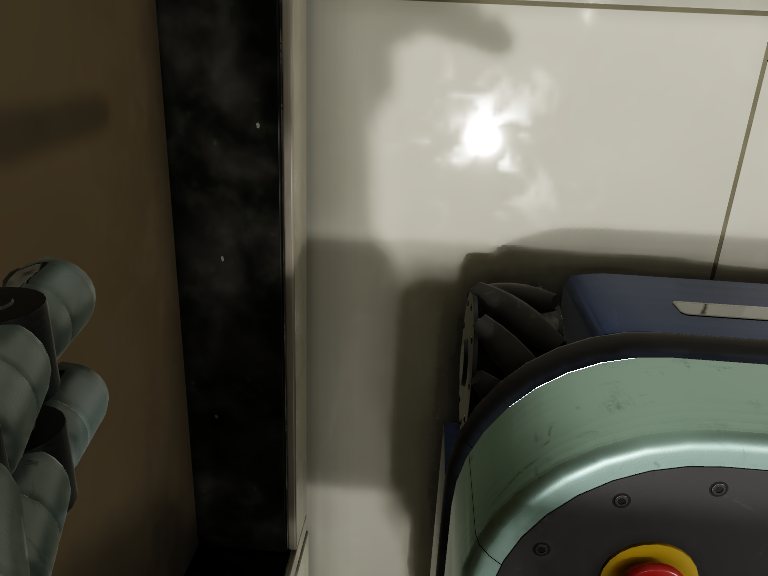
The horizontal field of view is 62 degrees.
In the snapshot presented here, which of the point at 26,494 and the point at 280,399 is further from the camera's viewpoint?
the point at 280,399

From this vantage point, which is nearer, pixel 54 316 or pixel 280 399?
pixel 54 316

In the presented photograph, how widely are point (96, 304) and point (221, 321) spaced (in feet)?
0.466

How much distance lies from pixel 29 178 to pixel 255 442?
0.310 metres

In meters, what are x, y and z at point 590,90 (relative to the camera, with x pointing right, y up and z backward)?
(0.152, 0.146, -0.472)

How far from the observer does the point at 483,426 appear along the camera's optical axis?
0.393m

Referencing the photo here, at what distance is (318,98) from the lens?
0.489m

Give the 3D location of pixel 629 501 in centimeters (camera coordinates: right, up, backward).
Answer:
(11.6, -10.1, -30.1)

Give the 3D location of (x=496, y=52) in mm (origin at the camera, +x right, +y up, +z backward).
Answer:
(82, 172, -467)

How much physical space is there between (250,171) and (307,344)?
174 millimetres

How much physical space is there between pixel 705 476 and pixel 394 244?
0.297 metres

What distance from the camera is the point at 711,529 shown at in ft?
0.996

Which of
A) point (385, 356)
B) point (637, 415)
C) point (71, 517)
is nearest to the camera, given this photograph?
point (637, 415)

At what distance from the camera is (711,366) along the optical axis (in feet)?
1.146

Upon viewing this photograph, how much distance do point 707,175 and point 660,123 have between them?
5.6 cm

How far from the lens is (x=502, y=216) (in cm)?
51.1

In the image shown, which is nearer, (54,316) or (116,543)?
(54,316)

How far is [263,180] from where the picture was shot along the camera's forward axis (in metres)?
0.459

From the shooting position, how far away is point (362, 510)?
0.626 m

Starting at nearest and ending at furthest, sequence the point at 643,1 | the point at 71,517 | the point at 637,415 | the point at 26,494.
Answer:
1. the point at 26,494
2. the point at 637,415
3. the point at 71,517
4. the point at 643,1

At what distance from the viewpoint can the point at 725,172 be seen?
48.6 cm

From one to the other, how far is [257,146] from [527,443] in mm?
270

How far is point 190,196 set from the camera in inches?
18.40
